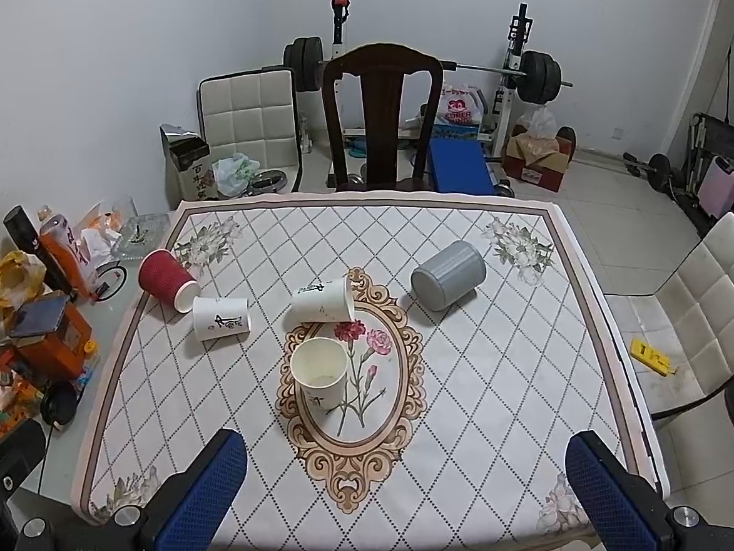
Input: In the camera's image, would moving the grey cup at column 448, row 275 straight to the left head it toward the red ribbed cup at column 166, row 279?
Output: Yes.
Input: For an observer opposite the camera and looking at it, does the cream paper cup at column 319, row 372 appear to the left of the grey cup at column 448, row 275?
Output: No.
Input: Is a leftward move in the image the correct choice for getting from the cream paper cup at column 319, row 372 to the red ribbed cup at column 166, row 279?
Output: Yes.
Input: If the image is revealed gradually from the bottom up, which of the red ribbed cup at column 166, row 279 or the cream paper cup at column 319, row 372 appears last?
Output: The red ribbed cup.
